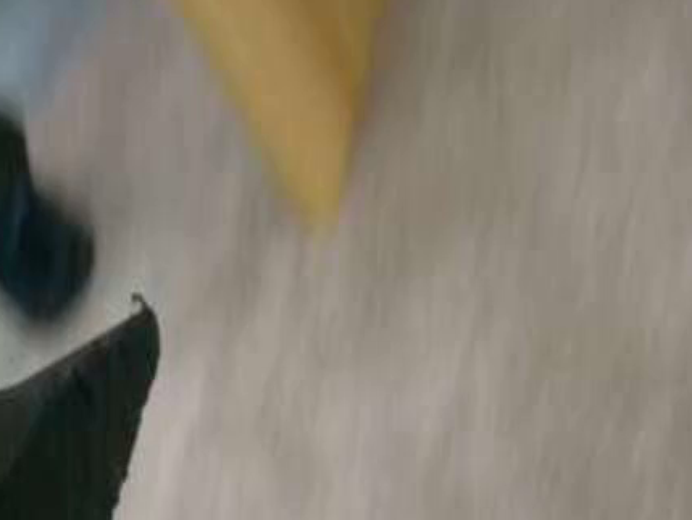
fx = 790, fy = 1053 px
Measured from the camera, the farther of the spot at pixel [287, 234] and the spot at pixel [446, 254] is the spot at pixel [287, 234].
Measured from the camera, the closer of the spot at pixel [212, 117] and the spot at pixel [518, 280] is the spot at pixel [518, 280].
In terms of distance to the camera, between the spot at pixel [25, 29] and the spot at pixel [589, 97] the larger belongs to the spot at pixel [25, 29].
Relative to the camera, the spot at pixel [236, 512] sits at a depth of 0.542 meters.
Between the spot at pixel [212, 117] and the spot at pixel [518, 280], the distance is 0.425 meters.
